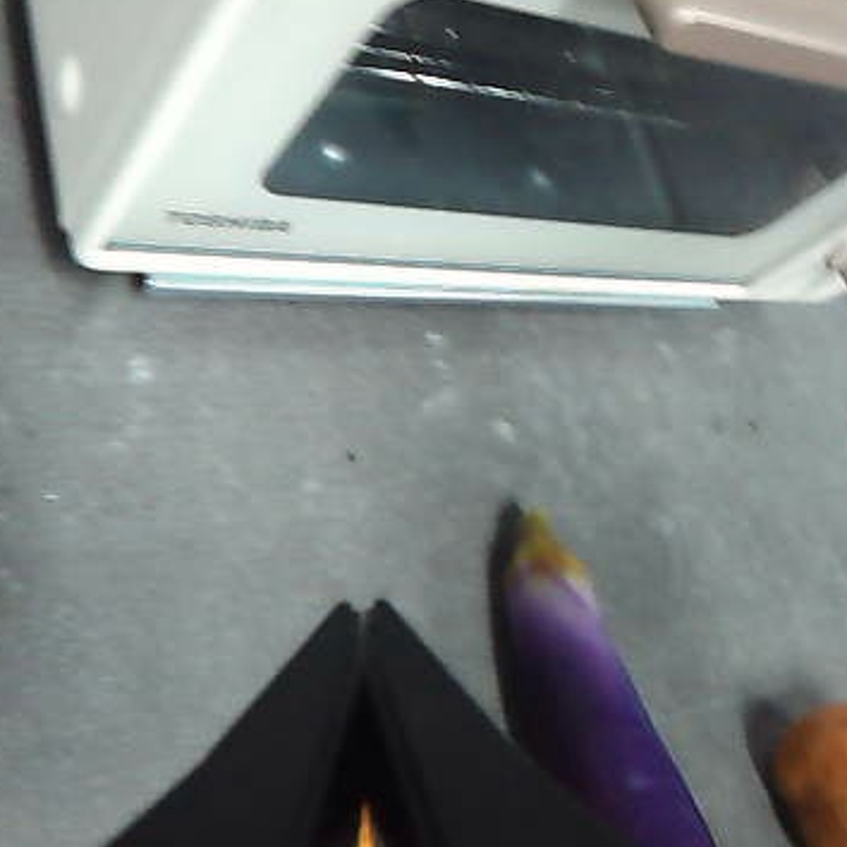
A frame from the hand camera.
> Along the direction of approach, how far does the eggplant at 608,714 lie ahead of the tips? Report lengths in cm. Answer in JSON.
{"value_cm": 17.6}
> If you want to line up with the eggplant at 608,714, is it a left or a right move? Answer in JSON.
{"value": "right"}
